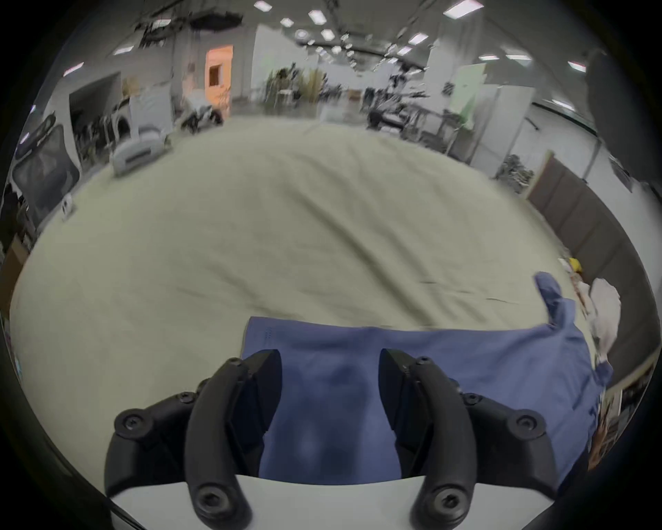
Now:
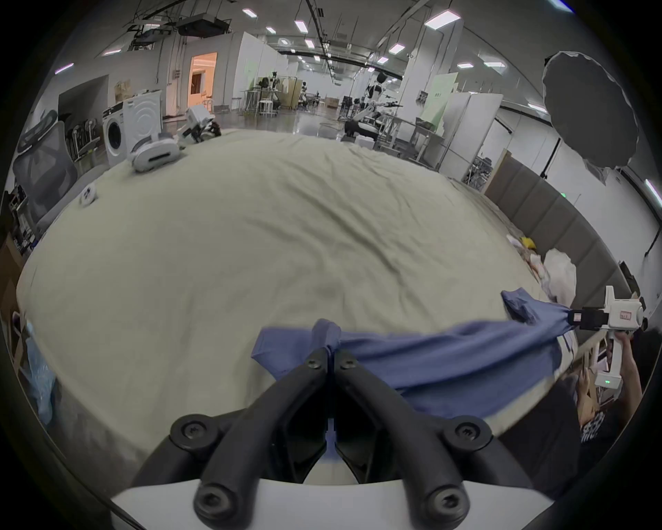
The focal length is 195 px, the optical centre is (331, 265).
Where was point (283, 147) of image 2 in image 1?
[294, 134]
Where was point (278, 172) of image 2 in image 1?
[278, 168]
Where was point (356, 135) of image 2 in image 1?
[381, 125]
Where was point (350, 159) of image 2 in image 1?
[383, 150]
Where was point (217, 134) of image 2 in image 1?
[218, 123]
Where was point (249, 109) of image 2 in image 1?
[268, 100]
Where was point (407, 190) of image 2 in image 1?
[461, 198]
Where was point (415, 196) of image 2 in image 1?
[472, 206]
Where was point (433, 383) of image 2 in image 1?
out of view
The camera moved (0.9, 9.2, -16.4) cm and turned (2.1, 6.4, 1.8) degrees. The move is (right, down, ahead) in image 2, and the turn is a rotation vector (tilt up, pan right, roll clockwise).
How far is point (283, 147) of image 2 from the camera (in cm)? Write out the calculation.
Match in image 1: (294, 134)
Lens distortion: too large to triangulate
Depth ≈ 62.8 cm
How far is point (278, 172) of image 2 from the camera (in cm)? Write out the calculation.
Match in image 1: (278, 168)
Lens distortion: too large to triangulate
Depth ≈ 46.1 cm
